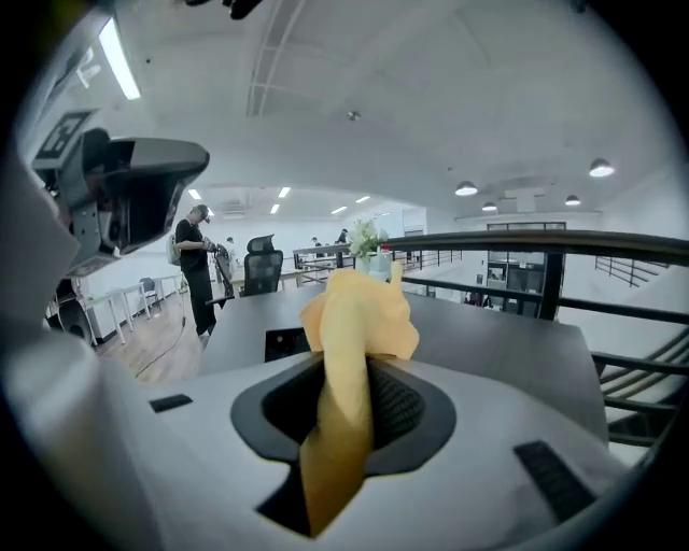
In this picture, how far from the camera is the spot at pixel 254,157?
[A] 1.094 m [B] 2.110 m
[B]
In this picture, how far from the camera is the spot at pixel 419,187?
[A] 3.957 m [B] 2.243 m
[A]
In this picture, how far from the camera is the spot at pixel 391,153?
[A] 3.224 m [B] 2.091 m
[A]
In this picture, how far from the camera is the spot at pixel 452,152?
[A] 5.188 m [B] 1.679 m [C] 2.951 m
[C]
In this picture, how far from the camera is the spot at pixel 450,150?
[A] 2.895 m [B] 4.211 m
[A]
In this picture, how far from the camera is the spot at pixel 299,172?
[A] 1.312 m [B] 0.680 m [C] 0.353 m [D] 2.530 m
[D]
